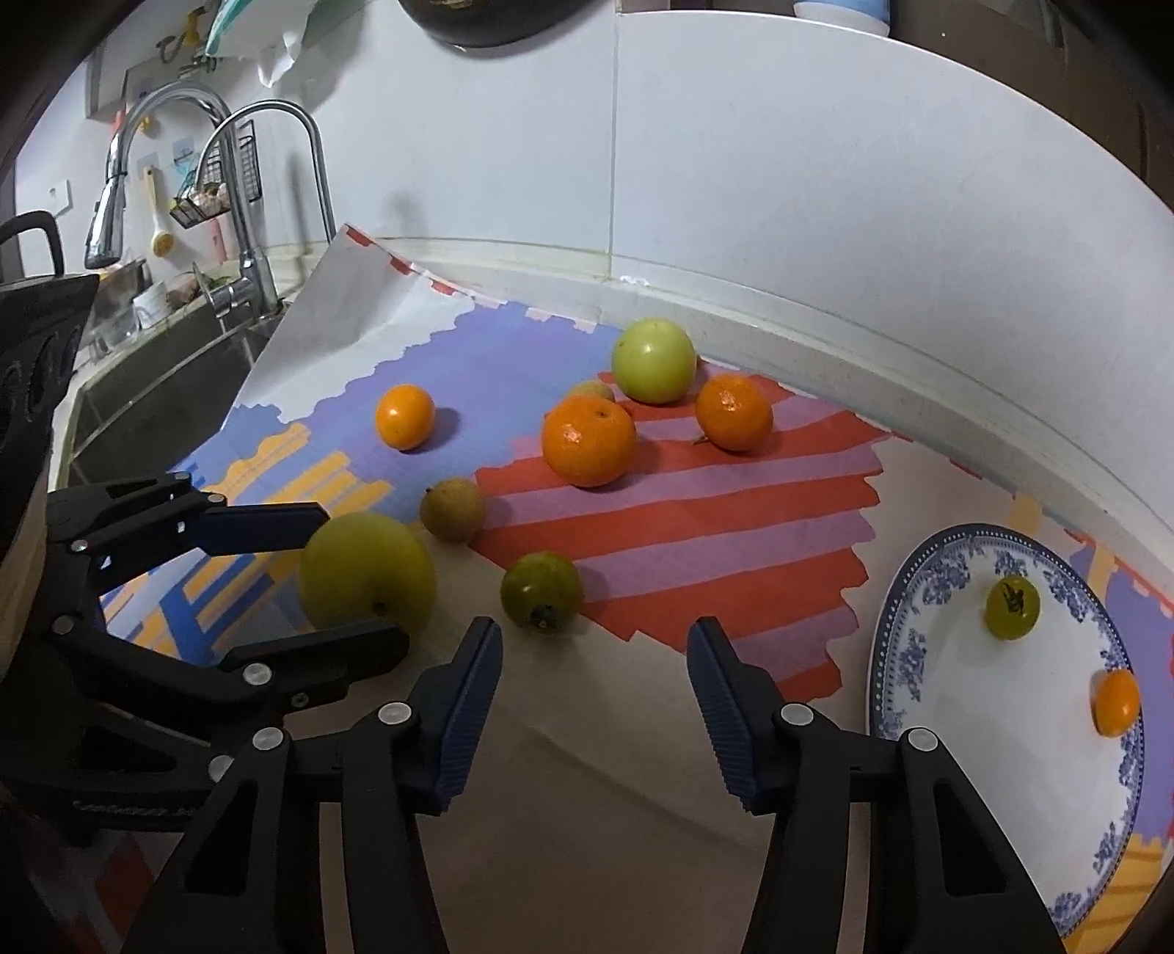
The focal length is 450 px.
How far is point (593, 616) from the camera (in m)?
0.159
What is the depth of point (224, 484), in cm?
20.5
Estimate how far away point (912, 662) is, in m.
0.130
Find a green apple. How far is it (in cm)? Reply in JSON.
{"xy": [365, 568], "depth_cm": 12.1}
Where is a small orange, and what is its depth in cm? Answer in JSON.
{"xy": [588, 435], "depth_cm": 18.5}
